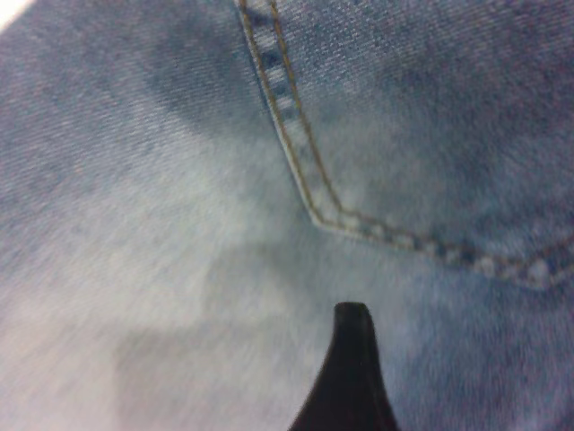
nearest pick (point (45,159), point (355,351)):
Point (355,351)
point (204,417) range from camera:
17.2 cm
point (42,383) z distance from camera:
16.7 cm
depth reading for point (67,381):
16.7 cm
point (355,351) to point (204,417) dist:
8.9 cm
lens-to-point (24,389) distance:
16.6 cm
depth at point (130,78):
16.0 cm
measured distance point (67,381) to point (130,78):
9.2 cm
